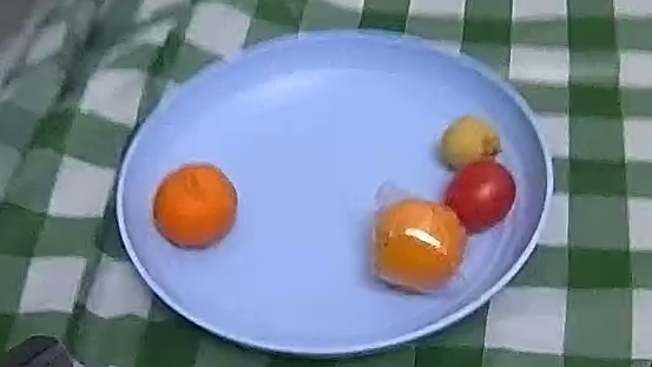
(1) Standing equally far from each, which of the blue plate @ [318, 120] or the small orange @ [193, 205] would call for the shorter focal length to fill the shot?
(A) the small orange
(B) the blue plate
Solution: B
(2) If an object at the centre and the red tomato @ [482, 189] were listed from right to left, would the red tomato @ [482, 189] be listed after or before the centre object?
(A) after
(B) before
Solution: B
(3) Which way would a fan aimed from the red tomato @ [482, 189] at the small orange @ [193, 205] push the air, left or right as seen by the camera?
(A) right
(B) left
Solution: B
